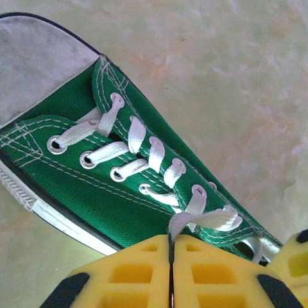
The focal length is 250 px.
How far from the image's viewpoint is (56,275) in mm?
140

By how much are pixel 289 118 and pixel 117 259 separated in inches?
9.43

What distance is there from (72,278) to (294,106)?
0.270 meters

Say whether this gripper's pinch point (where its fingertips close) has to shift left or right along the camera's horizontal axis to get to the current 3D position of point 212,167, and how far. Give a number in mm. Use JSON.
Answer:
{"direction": "right", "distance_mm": 40}

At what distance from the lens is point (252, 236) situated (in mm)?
124

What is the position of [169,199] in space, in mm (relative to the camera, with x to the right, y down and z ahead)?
(8, 23, 126)

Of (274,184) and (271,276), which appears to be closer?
(271,276)

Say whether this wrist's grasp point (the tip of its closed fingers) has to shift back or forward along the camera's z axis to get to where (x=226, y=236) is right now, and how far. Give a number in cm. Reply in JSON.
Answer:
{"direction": "forward", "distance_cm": 2.6}

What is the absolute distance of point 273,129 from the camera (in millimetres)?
235

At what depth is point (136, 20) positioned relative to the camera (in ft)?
0.694

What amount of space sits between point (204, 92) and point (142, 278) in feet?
0.577

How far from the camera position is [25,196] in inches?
5.00

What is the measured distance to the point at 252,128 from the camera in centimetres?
22.6

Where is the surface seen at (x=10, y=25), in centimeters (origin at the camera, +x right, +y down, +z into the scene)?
(-7.2, -6.5, 13.0)

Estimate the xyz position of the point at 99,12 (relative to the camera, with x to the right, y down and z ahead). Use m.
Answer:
(-0.043, -0.112, 0.200)

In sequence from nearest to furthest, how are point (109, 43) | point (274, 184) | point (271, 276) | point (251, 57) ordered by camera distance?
1. point (271, 276)
2. point (109, 43)
3. point (274, 184)
4. point (251, 57)

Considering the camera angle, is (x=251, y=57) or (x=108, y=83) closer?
(x=108, y=83)

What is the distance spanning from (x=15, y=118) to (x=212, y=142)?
0.140 metres

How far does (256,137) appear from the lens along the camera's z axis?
0.224m

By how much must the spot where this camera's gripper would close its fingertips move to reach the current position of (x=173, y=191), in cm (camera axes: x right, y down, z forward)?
(0.3, -1.1, 3.1)

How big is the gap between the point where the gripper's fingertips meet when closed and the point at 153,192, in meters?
0.036

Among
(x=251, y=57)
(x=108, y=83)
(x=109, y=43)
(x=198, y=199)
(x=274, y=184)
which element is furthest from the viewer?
(x=251, y=57)

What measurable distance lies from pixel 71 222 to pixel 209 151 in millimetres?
118

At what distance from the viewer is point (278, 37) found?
28.2 cm

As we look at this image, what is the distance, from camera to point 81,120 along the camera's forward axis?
133 mm

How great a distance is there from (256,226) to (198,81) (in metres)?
0.135

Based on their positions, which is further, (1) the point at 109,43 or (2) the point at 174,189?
(1) the point at 109,43
